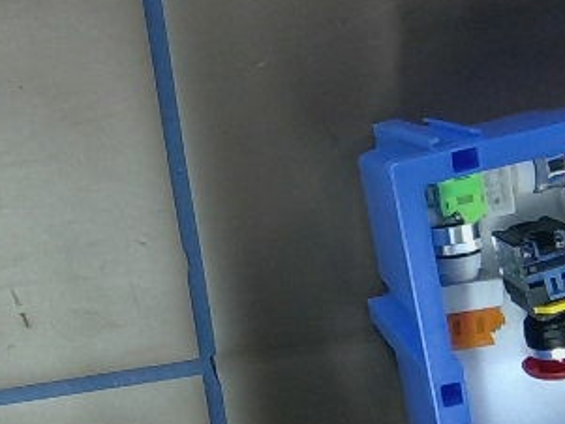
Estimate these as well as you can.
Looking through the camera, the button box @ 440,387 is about 36.8 cm away.
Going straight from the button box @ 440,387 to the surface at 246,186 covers 16.7 cm.
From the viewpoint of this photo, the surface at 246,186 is 48.2 cm away.
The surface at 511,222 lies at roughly 45.6 cm from the camera.
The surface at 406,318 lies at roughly 44.4 cm from the camera.
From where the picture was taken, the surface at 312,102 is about 47.9 cm away.
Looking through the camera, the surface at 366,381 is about 50.9 cm away.
